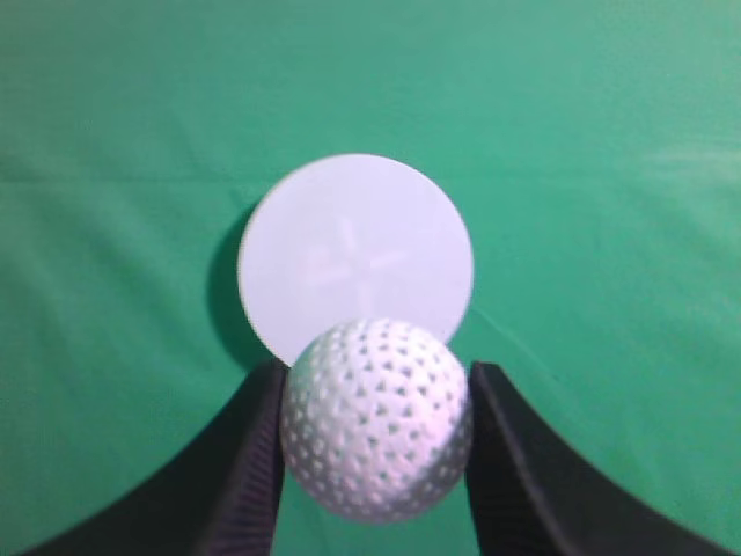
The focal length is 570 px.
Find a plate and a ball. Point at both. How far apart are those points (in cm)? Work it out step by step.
Plate: pixel (353, 249), depth: about 29.5 cm
Ball: pixel (375, 434), depth: about 9.8 cm
Offset across the image: about 3.6 cm
Depth offset = 29.5 - 9.8 = 19.7 cm
Distance = sqrt(offset across the image^2 + depth offset^2) = sqrt(3.6^2 + 19.7^2) = 20.0 cm
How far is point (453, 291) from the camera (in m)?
0.292
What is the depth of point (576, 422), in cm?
28.1
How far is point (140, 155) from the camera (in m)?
0.318
